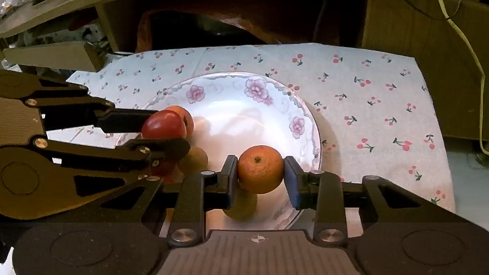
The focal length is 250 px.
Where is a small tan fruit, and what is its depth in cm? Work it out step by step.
Position in the image: (196, 161)
Opposite edges: (183, 174), (205, 151)
Size in pixels = sqrt((205 - 183)**2 + (174 - 151)**2) = 32 px
True size ~ 2.6 cm
Distance from the camera = focal length * true size / size in pixels = 250 * 2.6 / 32 = 20.3 cm
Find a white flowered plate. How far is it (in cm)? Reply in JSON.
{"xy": [237, 110], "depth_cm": 24.3}
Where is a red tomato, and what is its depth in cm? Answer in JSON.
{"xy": [164, 124], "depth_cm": 17.1}
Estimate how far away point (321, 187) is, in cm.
8.5
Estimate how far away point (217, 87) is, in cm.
25.1
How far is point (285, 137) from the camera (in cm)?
20.9
